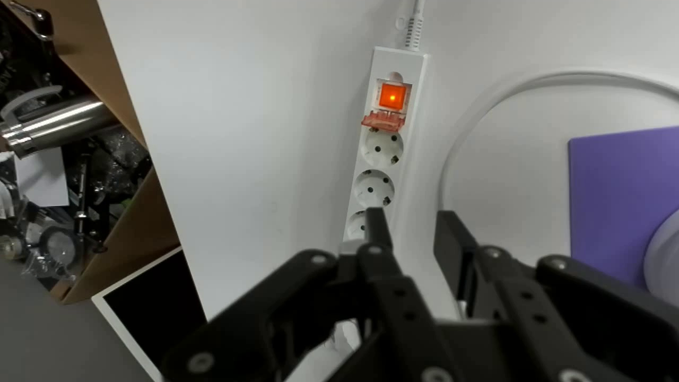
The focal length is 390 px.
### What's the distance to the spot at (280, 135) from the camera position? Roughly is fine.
~17in

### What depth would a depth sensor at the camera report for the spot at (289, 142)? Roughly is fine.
~17in

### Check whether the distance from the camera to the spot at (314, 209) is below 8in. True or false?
false

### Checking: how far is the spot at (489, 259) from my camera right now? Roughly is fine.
~5in

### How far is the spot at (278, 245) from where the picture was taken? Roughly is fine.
~18in

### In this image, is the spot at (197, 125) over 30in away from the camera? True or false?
false

